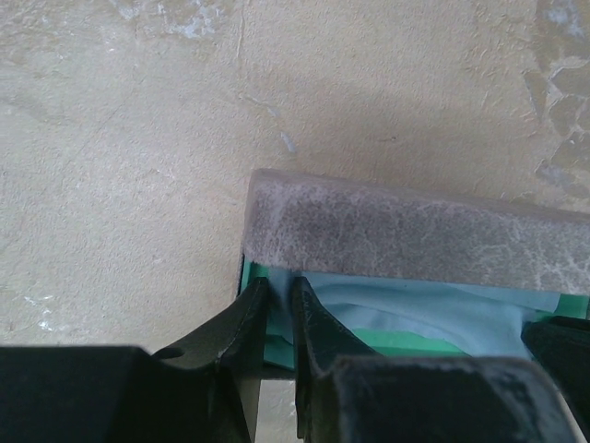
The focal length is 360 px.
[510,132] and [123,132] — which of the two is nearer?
[123,132]

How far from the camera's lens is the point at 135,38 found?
13.5cm

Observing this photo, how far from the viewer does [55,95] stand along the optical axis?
0.439 feet

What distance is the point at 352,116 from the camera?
152 mm

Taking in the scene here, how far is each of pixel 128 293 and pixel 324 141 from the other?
0.337 feet

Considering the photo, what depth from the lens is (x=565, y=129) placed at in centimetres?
16.7

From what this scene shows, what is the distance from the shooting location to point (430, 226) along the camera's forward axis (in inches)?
2.83

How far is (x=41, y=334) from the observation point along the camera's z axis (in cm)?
14.3

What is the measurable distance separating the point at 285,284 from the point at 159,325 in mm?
57

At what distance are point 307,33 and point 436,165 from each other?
0.258 ft

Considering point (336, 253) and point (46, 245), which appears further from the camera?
point (46, 245)

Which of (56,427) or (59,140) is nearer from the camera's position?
(56,427)

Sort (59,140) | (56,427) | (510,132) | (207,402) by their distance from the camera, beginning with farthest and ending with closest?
(510,132) → (59,140) → (207,402) → (56,427)

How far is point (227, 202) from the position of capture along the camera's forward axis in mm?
148

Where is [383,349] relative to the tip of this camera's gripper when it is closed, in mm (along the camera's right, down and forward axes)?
(46, 32, 14)

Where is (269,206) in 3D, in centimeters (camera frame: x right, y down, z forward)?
(-0.6, -0.3, 6.8)

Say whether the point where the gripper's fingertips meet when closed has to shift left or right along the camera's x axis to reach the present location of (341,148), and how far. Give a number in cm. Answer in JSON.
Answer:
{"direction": "right", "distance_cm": 2.6}

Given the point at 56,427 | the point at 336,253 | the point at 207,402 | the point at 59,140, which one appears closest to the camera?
the point at 56,427

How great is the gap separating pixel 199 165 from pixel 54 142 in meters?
0.055

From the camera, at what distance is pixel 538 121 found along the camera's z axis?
165 mm

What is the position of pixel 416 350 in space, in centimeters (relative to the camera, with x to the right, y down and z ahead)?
(5.4, 5.8, 16.4)

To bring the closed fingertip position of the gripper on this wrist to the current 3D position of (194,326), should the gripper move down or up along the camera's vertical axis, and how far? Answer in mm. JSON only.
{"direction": "down", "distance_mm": 18}

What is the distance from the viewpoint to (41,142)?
135 millimetres

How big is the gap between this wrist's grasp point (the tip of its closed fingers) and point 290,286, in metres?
0.007

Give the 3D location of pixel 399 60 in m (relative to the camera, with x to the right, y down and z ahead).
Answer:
(0.043, -0.070, 0.152)

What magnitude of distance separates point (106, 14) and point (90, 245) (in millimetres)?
88

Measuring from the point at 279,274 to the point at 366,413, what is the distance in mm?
114
